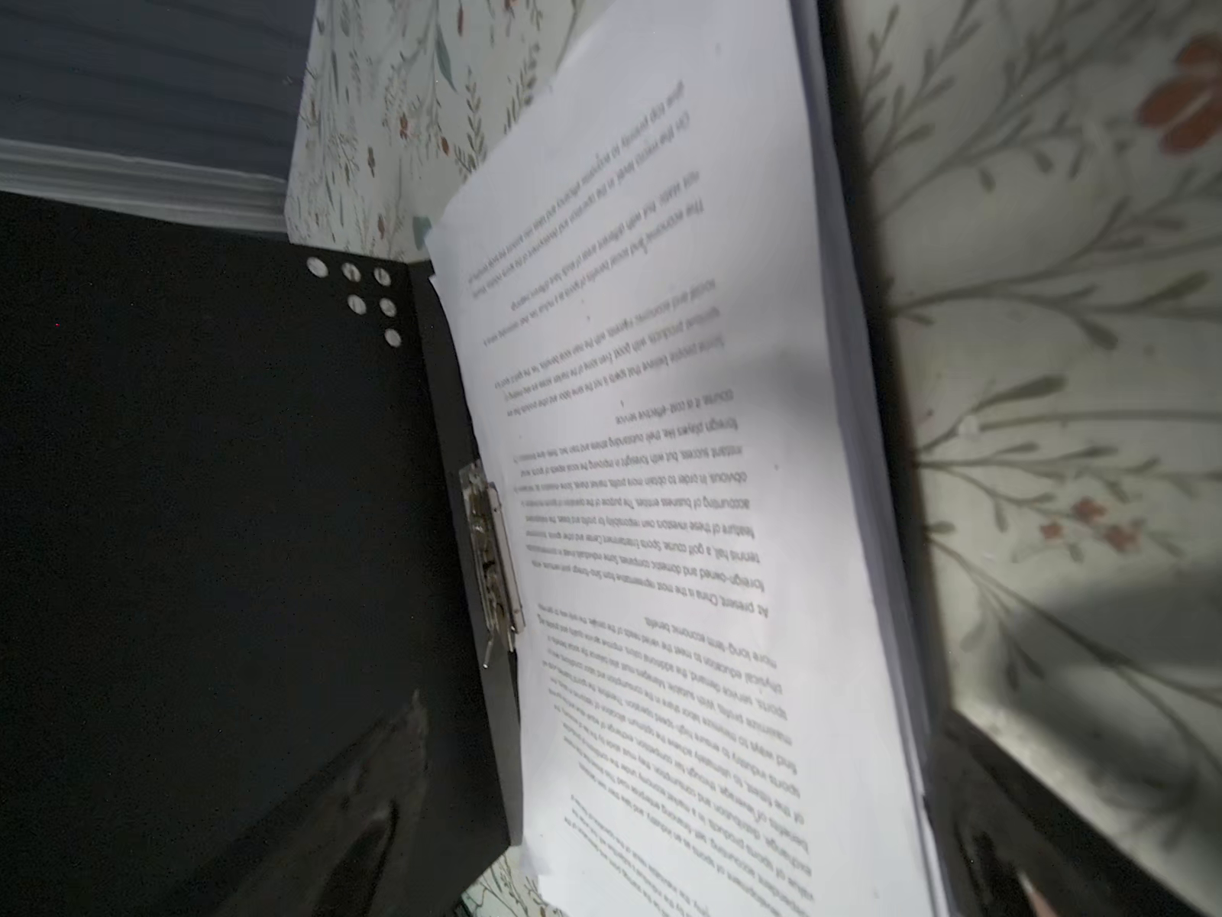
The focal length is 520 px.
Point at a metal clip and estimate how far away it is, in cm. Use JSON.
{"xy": [481, 498], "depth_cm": 25.3}
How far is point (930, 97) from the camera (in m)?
0.093
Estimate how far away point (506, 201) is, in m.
0.199
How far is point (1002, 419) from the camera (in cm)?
9.1
